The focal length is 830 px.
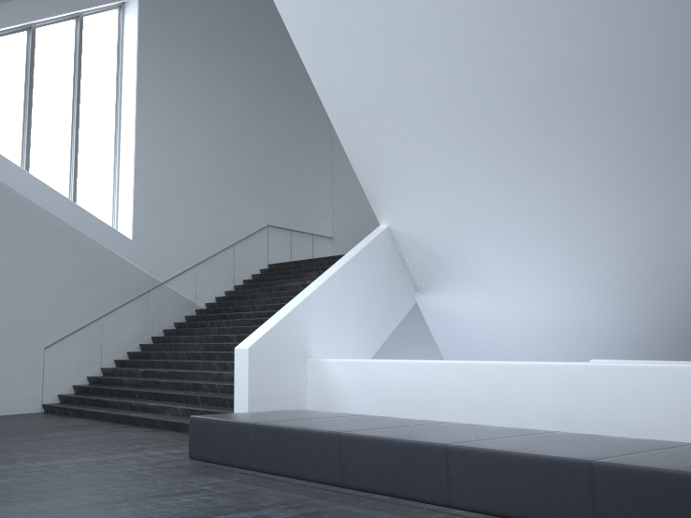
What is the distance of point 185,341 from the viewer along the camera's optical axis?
59.2 feet

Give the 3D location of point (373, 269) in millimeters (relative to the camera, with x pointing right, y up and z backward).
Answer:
(533, -203, -16037)

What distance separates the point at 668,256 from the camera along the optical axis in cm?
1220

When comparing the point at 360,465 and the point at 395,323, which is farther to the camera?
the point at 395,323

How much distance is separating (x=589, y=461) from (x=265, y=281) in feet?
54.3

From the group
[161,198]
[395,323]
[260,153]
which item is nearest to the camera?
[395,323]

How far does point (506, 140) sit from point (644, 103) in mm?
2529

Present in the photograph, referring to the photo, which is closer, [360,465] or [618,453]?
[618,453]

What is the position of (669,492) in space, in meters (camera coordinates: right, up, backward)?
(1.83, -1.32, -4.89)

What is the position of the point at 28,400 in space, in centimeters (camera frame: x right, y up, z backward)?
(-622, -278, -1608)

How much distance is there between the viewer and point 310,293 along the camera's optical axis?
13.4 m

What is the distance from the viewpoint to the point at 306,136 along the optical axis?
25162 millimetres

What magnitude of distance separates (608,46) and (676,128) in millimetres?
1342

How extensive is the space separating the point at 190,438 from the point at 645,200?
694cm

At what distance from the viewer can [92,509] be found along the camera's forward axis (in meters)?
6.57

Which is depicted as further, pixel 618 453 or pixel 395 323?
pixel 395 323

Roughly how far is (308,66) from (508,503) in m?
9.89

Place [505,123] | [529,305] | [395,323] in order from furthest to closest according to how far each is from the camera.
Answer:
[395,323], [529,305], [505,123]

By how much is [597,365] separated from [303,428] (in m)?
3.85

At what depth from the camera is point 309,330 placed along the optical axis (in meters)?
13.3

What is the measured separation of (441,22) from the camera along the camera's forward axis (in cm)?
1120

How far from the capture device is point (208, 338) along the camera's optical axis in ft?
56.8

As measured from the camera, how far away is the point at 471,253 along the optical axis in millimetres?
15677
